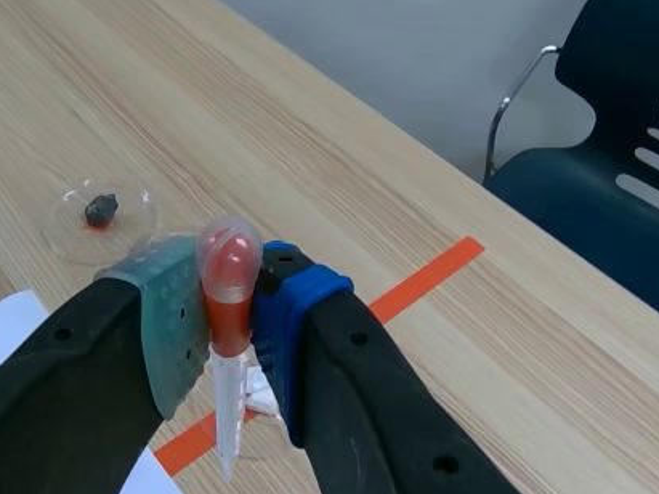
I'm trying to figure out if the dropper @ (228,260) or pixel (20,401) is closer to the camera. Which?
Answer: pixel (20,401)
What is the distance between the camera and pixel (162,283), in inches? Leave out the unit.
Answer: 4.0
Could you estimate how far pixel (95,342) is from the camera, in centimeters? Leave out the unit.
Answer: 8.3
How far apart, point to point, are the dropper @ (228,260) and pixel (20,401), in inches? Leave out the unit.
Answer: 1.7
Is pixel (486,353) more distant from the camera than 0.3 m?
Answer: yes
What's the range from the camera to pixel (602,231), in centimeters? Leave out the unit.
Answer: 103.0
